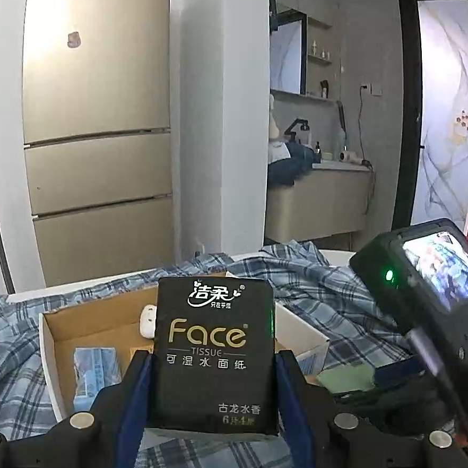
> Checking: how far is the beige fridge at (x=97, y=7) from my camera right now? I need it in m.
It's roughly 0.774 meters from the lens.
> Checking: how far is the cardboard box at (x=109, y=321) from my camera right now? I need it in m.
It's roughly 0.360 meters from the lens.
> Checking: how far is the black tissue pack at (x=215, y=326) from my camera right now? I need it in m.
It's roughly 0.119 meters from the lens.
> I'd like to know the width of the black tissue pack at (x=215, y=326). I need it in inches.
Roughly 1.7 inches.
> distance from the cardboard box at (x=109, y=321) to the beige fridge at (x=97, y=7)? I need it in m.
approx 1.075 meters
